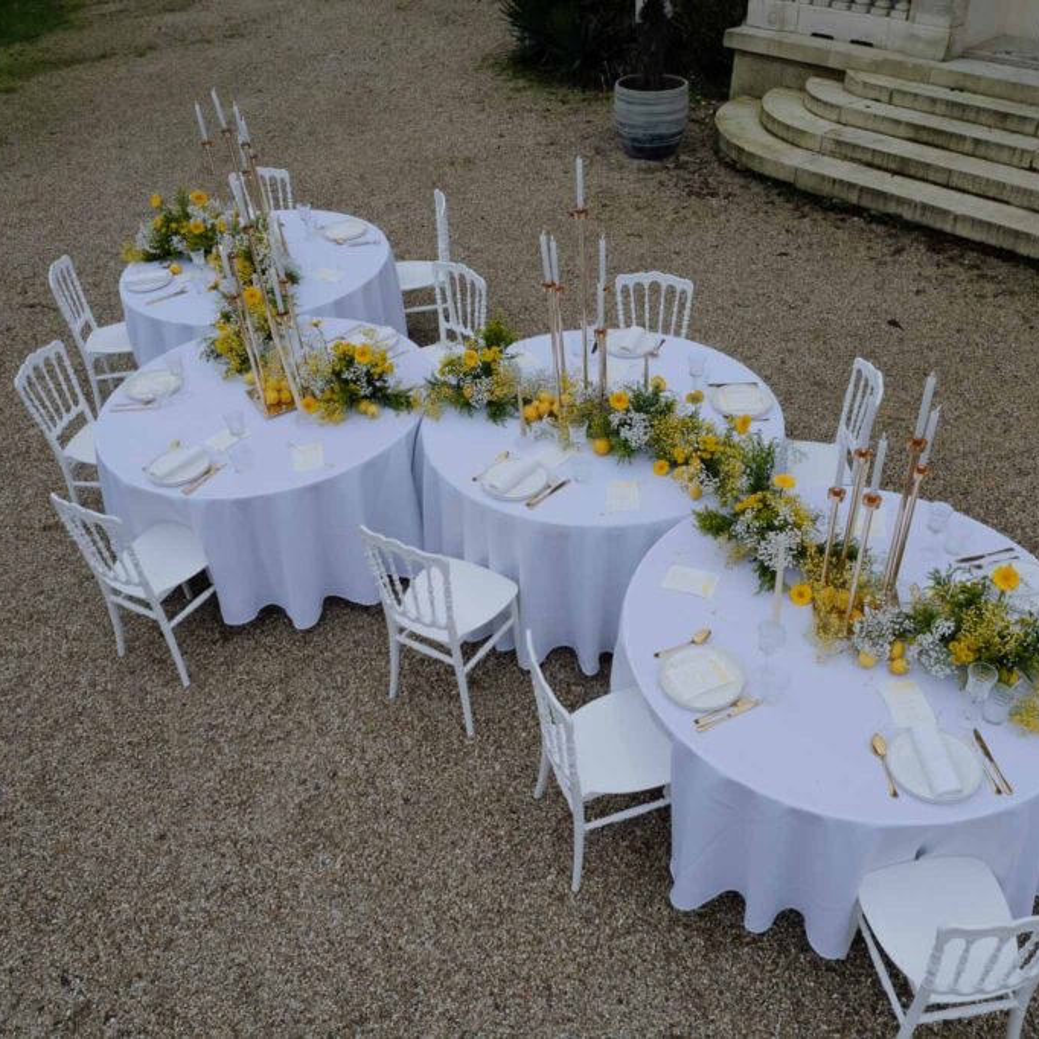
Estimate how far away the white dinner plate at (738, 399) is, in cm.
487.1
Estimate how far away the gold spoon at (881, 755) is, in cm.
312.4
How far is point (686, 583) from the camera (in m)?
3.830
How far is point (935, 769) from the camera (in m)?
3.029
